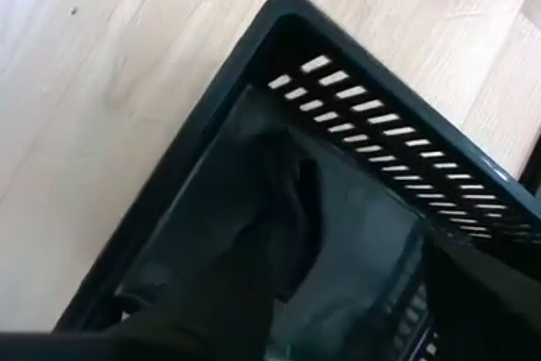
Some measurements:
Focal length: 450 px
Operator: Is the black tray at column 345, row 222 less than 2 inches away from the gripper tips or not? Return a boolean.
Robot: false
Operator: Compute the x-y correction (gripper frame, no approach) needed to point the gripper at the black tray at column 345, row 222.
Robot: right: 0.3 inches and down: 1.1 inches
